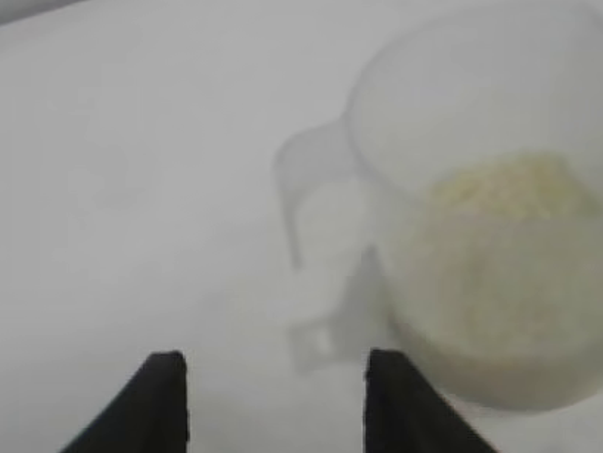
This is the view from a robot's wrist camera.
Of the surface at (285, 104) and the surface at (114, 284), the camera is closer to the surface at (114, 284).
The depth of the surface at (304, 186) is 10.3 inches.
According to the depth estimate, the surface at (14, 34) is 14.6 inches from the camera.
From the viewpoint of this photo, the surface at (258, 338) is 8.6 inches away.
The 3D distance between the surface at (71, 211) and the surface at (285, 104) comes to 3.6 inches.
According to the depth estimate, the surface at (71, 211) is 10.8 inches from the camera.
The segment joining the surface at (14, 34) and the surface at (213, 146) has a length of 6.0 inches.
